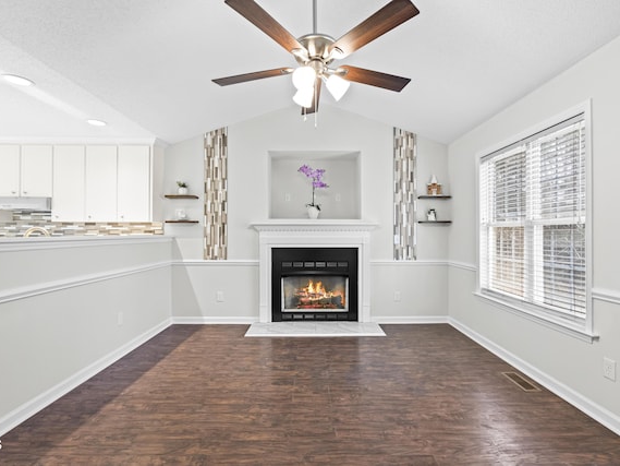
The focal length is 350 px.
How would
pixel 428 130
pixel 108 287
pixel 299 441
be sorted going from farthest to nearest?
pixel 428 130, pixel 108 287, pixel 299 441

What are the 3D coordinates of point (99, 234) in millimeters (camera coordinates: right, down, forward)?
(-2707, 14, 4529)

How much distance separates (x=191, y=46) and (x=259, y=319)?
127 inches

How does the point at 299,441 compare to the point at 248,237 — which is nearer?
the point at 299,441

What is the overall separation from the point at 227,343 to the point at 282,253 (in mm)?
1347

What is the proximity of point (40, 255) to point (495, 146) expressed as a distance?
4019 mm

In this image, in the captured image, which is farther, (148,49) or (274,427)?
(148,49)

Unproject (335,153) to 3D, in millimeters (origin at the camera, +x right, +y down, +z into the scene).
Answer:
(346, -1087, 4753)

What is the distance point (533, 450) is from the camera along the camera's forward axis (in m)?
1.93

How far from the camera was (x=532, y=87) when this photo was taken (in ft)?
9.38

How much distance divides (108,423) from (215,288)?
2.49 meters

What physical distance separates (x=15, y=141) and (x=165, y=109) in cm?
215

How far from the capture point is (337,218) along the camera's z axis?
199 inches

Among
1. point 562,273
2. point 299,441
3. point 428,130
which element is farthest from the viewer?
point 428,130

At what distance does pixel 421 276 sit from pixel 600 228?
2561 millimetres

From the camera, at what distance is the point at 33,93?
10.3 feet

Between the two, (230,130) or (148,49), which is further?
(230,130)

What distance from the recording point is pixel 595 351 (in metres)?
2.28

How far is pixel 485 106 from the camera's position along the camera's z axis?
3.37m

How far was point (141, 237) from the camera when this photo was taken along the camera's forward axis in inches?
152

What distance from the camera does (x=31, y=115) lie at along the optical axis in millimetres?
3670

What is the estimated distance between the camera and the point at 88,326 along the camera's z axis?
2981 mm

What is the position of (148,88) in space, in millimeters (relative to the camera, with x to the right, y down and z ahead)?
(-1498, -1339, 3263)
